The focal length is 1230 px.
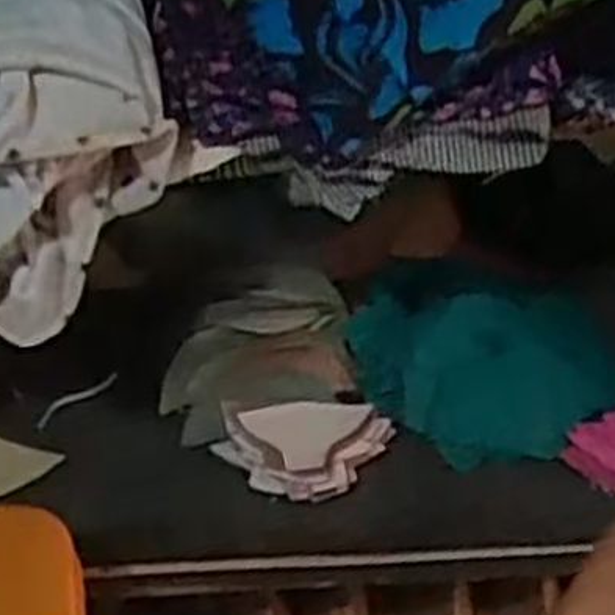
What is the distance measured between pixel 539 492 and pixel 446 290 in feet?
0.580

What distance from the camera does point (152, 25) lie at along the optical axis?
0.677m

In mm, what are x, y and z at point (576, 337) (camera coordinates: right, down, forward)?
(195, 22, 886)

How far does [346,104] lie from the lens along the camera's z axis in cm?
59.9

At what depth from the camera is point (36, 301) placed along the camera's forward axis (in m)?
0.649

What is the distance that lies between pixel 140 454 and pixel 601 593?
463mm

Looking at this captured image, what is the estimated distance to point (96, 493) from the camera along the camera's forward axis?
0.801 metres

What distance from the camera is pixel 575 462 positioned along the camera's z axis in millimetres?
816

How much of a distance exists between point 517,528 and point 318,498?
131mm

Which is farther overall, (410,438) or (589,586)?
(410,438)

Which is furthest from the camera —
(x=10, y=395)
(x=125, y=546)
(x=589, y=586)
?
(x=10, y=395)

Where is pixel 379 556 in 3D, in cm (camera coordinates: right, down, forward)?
(4.7, 16.3, 80.0)

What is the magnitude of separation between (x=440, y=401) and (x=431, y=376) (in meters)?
0.020

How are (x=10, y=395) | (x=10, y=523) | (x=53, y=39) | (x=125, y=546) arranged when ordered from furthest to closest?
(x=10, y=395) → (x=125, y=546) → (x=10, y=523) → (x=53, y=39)

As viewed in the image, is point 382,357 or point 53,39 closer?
point 53,39

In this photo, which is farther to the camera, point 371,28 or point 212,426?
point 212,426

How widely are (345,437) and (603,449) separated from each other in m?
0.174

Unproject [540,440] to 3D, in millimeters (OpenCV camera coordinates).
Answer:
(160, 91, 839)

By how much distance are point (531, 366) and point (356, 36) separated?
334 mm

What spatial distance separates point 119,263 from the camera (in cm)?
95.8

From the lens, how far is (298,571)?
81.0 cm

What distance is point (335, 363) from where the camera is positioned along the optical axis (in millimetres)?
841

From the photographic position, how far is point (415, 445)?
2.735 feet
